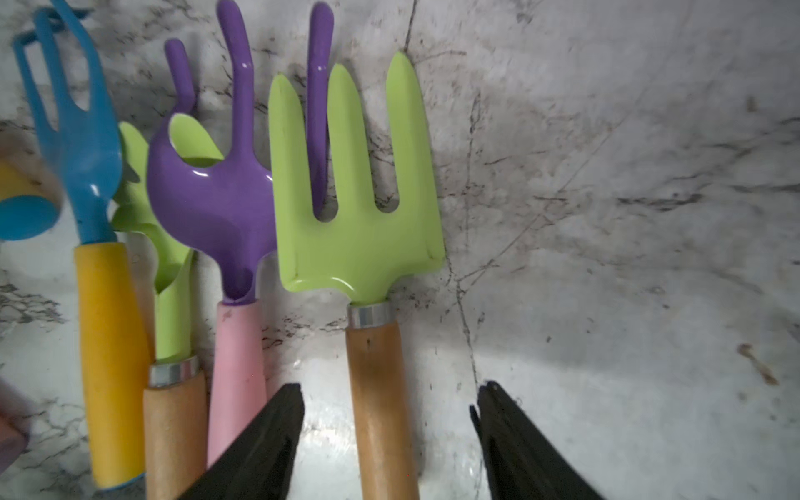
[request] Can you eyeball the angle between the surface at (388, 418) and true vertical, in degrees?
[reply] 76°
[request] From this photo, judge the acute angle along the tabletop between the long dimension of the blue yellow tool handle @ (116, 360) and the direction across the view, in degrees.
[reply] 83°
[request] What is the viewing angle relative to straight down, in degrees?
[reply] 6°
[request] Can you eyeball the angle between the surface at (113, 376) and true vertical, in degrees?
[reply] 54°
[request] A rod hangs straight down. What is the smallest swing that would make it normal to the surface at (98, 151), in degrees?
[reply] 11°
